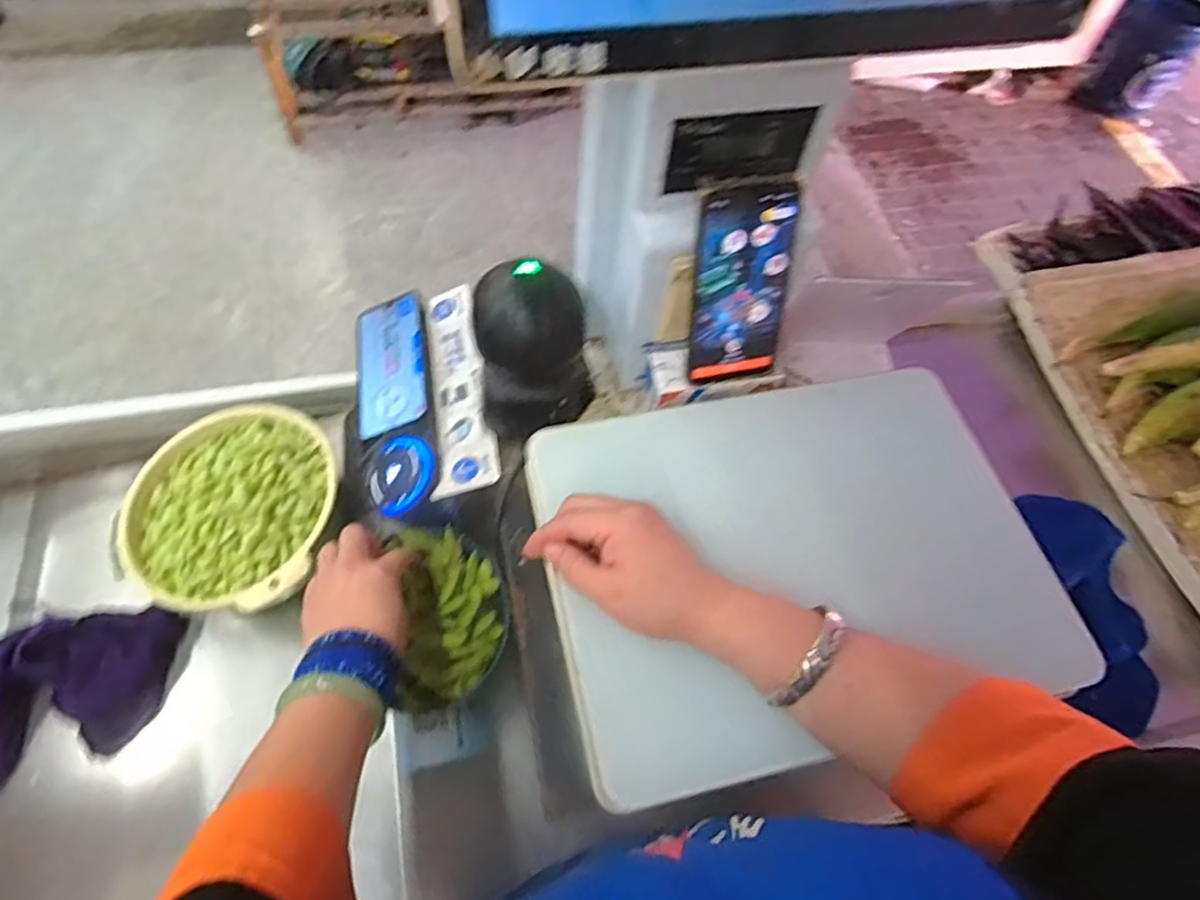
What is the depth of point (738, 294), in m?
0.507
